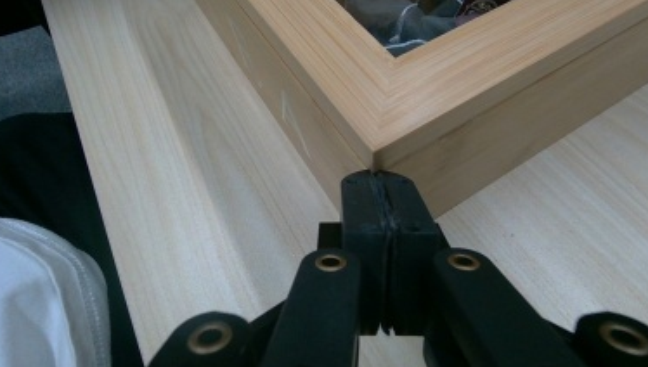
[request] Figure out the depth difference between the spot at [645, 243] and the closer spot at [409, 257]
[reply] Approx. 3.3in.
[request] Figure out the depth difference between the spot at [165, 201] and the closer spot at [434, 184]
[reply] Approx. 2.8in.
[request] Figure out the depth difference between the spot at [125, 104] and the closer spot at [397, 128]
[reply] Approx. 5.3in.
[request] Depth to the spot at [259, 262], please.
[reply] Approx. 6.9in.
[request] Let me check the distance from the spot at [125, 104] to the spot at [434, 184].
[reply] Approx. 7.7in.
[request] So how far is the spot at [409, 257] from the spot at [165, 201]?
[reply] Approx. 6.1in.
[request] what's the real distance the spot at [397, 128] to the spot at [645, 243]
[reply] Approx. 5.6in.
